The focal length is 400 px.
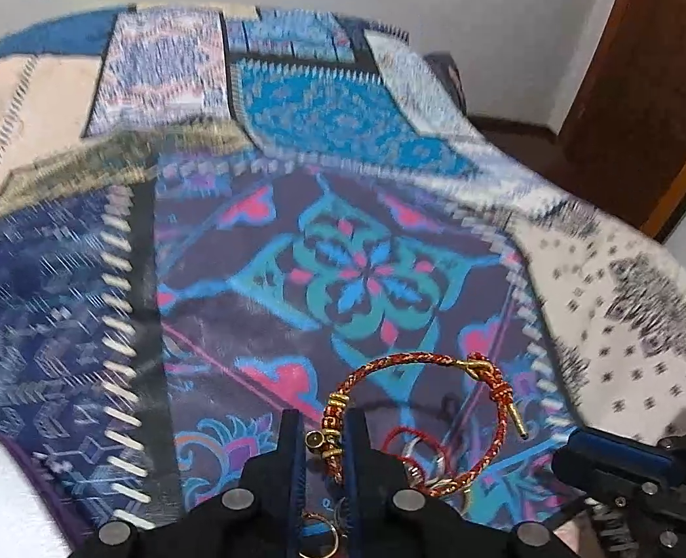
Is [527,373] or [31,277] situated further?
[527,373]

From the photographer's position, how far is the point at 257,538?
2.56 inches

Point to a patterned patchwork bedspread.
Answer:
(357, 284)

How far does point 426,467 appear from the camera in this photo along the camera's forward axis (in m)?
0.150

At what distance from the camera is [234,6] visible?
0.568 meters

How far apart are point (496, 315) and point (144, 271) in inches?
6.74

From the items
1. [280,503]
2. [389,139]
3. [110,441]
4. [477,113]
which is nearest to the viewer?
[280,503]

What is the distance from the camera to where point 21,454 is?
88mm

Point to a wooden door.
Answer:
(685, 62)

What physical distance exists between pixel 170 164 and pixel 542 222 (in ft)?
0.924

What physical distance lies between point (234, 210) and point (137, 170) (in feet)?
0.246

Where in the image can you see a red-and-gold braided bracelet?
(481, 370)

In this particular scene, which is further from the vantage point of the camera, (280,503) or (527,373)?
(527,373)

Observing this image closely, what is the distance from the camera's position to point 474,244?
0.222 m

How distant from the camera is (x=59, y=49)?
0.386 m

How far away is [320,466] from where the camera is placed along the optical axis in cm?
13.8

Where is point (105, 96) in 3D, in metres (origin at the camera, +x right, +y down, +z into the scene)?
(-0.284, -0.233, 0.394)

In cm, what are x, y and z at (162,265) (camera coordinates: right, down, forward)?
(-7.9, -0.7, 16.4)

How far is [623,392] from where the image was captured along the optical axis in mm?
182

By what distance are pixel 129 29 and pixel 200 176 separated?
0.478 meters
